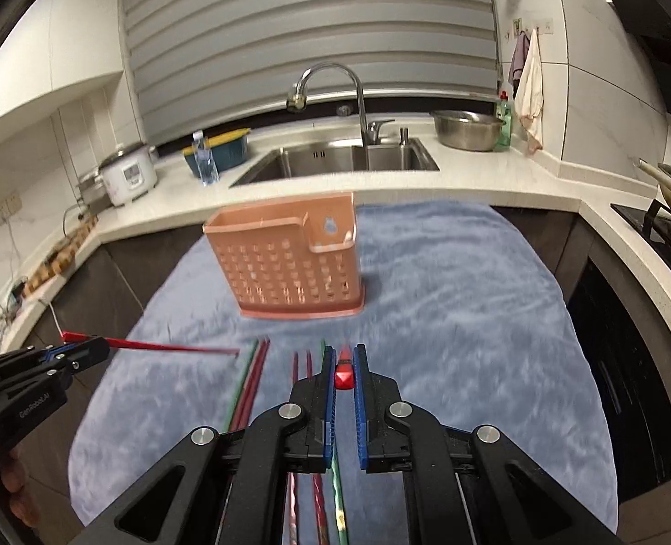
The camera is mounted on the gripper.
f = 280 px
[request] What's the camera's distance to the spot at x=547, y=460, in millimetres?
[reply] Roughly 166 millimetres from the viewpoint.
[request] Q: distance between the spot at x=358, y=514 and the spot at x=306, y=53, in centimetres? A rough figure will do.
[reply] My estimate is 130 centimetres.
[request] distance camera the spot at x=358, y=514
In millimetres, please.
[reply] Looks like 176 millimetres.
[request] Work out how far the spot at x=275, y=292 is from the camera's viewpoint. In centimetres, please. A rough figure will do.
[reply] Roughly 36 centimetres from the viewpoint.
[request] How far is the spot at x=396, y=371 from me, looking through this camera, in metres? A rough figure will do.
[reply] About 0.29 metres from the camera.
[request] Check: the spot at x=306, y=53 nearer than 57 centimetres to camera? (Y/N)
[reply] N
